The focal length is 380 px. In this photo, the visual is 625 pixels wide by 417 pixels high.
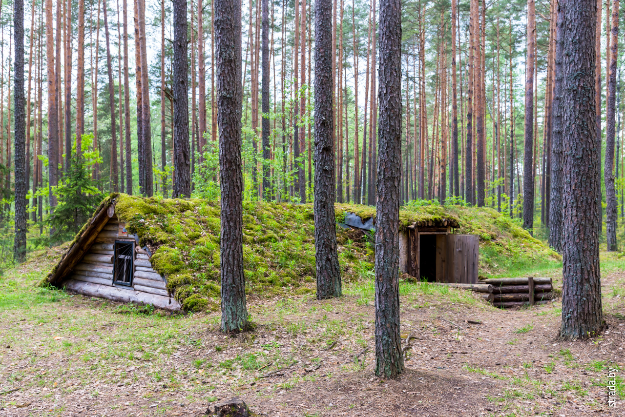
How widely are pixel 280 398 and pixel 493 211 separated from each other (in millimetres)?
16484

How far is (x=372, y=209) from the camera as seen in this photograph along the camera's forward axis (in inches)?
497

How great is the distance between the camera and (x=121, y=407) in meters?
4.17

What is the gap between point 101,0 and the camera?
77.8 feet

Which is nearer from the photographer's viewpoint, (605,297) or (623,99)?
(605,297)

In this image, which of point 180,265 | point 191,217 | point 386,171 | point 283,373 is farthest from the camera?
point 191,217

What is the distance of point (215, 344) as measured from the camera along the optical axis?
5.86 meters

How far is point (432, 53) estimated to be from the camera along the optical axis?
27.7 meters

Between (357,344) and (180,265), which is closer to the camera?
(357,344)

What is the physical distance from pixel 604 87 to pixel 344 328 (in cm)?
3415

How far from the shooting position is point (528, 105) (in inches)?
645

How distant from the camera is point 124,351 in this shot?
5785mm

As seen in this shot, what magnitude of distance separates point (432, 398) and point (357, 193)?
2363cm

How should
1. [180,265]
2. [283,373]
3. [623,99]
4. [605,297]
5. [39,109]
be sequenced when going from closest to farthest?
[283,373], [605,297], [180,265], [39,109], [623,99]

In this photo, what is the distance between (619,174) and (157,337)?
2056 inches

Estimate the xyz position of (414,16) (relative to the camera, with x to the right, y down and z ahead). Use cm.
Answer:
(623, -1175, 2331)

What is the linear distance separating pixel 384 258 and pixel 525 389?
6.65 feet

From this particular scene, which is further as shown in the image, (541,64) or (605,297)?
(541,64)

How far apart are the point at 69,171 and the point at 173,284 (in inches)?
280

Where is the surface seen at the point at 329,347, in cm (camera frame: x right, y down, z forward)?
(26, 208, 572)

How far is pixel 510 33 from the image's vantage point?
87.3 ft

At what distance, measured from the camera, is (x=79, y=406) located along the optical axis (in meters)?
4.21

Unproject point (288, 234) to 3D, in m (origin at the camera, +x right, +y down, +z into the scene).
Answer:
(-0.71, 0.76, 11.20)
